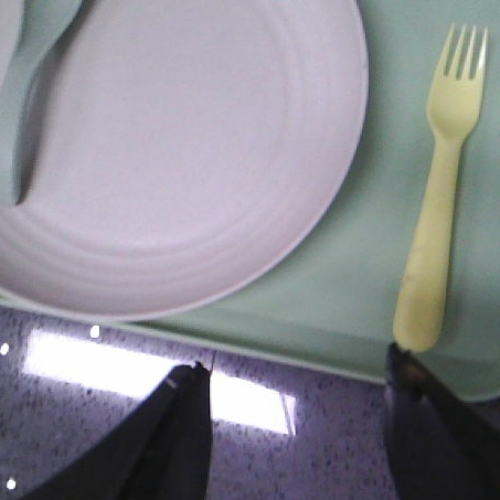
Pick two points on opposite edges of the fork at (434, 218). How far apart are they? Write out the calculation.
Physical size ≈ 15.9 cm
Edge pixels: (412, 351), (466, 28)
Apparent size = √((466 − 412)² + (351 − 28)²) = 327 px
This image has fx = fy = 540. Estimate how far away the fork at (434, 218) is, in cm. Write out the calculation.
Distance = focal length × physical size ÷ apparent size = 540 × 15.9 ÷ 327 = 26.3 cm
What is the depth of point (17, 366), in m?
0.27
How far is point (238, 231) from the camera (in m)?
0.26
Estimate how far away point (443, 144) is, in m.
0.26
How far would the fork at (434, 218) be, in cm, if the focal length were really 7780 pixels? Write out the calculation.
Distance = focal length × physical size ÷ apparent size = 7780 × 15.9 ÷ 327 = 378.3 cm
